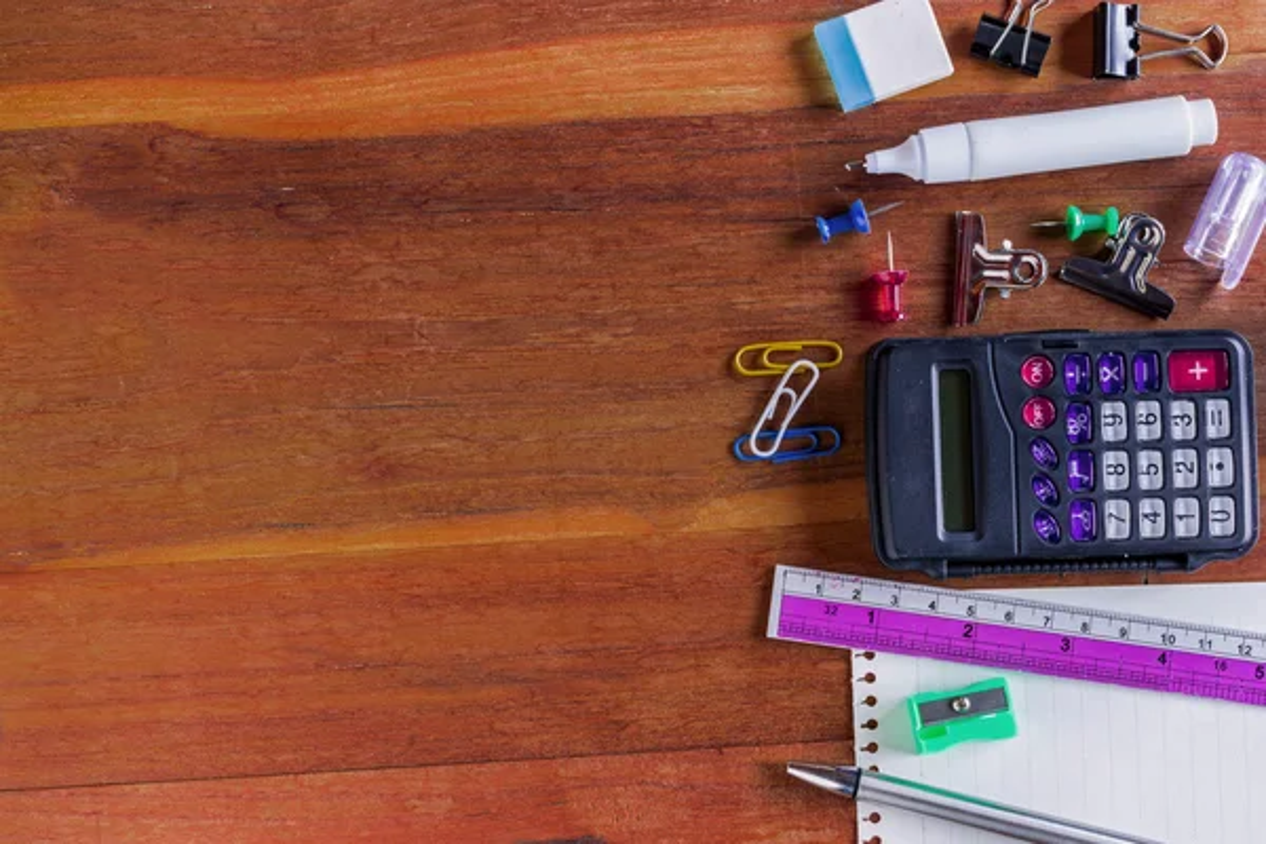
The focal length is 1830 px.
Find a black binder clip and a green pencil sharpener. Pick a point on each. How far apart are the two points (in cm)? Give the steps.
Black binder clip: pixel (1125, 269), depth ≈ 47.2 cm
Green pencil sharpener: pixel (961, 716), depth ≈ 47.0 cm
Difference across the image ≈ 12.3 cm
Depth difference = 47.2 − 47.0 = 0.2 cm
Total distance = √(difference across the image² + depth difference²) = √(12.3² + 0.2²) = 12.3 cm
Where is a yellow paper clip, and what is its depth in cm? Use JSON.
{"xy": [783, 347], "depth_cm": 47.4}
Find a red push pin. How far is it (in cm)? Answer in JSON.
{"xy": [887, 292], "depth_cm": 46.9}
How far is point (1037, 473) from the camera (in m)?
0.460
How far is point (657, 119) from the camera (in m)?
0.476
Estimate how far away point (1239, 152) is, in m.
0.473
